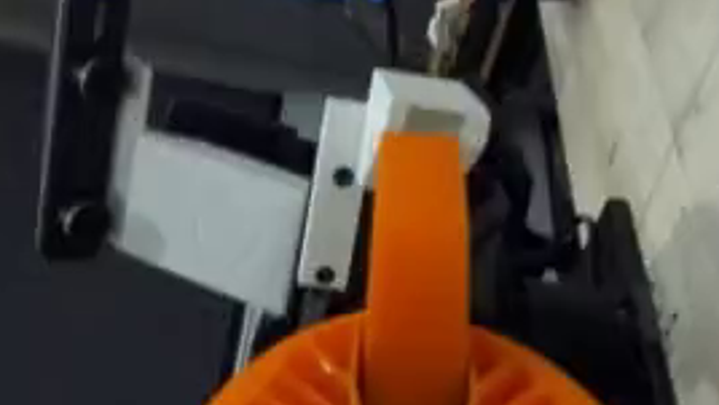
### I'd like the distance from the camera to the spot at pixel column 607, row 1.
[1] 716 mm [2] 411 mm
[1] 716 mm

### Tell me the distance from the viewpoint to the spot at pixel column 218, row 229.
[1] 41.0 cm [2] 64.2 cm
[1] 41.0 cm

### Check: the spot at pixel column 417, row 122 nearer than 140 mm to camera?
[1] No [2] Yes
[1] No

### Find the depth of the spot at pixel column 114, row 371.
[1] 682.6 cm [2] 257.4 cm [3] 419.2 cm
[2] 257.4 cm

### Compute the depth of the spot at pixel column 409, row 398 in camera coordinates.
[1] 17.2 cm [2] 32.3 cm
[1] 17.2 cm

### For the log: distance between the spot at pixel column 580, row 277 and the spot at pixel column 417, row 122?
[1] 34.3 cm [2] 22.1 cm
[1] 34.3 cm

